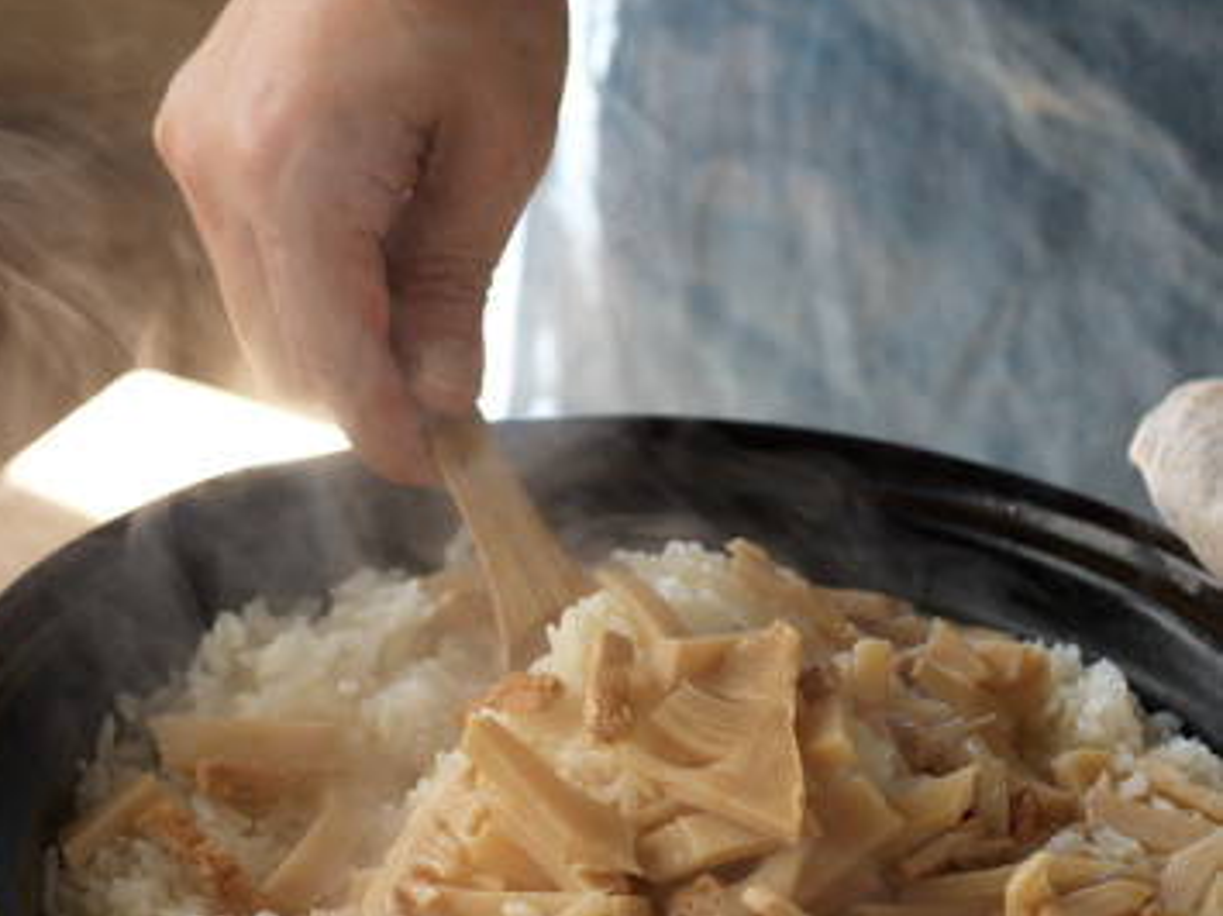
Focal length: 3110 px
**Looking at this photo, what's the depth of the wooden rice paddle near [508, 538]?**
737 mm

